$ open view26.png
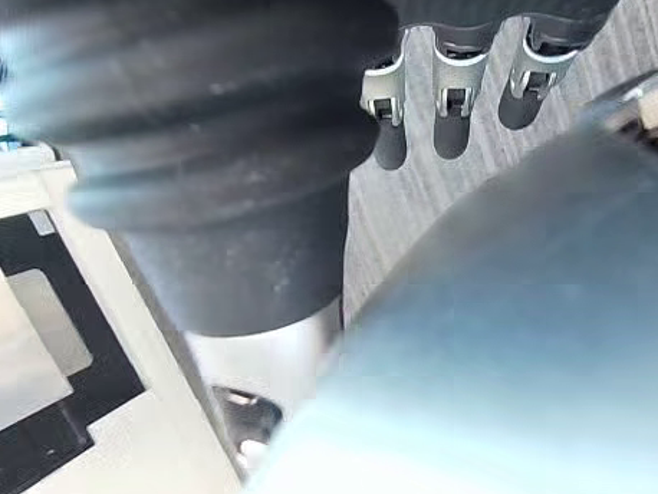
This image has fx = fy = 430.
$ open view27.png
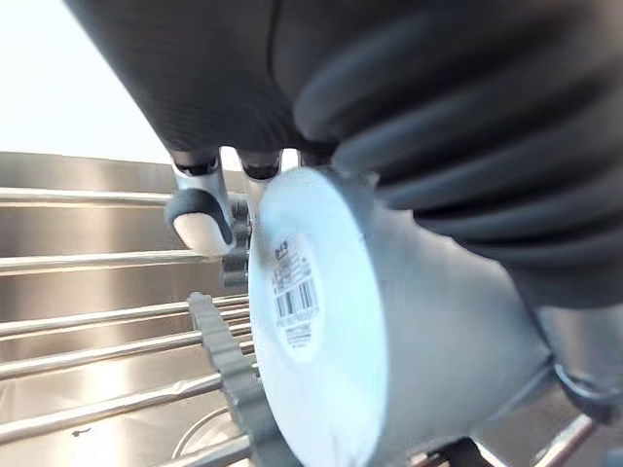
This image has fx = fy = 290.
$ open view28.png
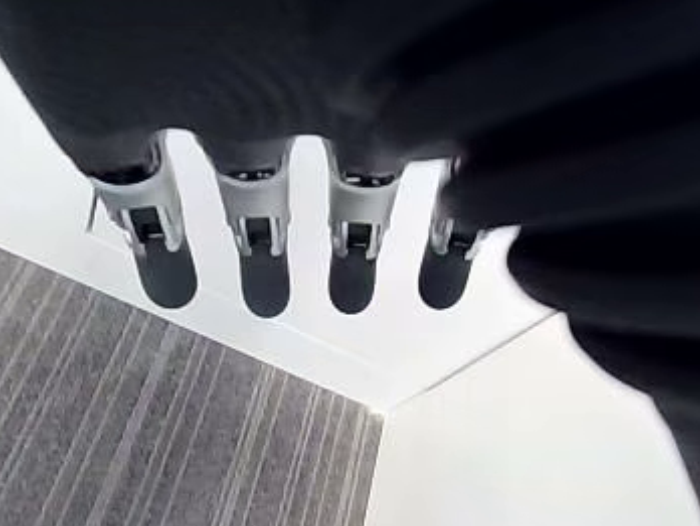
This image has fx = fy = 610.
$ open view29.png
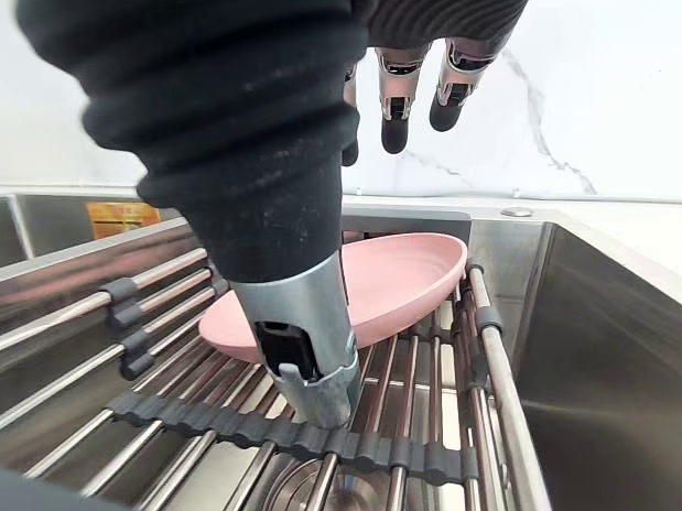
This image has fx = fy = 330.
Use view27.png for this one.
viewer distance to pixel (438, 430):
71 millimetres
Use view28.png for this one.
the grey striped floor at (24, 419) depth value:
584 millimetres
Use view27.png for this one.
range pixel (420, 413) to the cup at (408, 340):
18 millimetres
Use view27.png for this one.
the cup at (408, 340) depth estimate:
65 millimetres
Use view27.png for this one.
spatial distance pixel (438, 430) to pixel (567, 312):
40 millimetres
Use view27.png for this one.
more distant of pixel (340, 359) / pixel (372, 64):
pixel (340, 359)
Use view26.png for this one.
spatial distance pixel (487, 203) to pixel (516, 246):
11 millimetres
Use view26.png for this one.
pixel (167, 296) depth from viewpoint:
63 millimetres
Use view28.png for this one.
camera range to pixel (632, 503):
349 millimetres
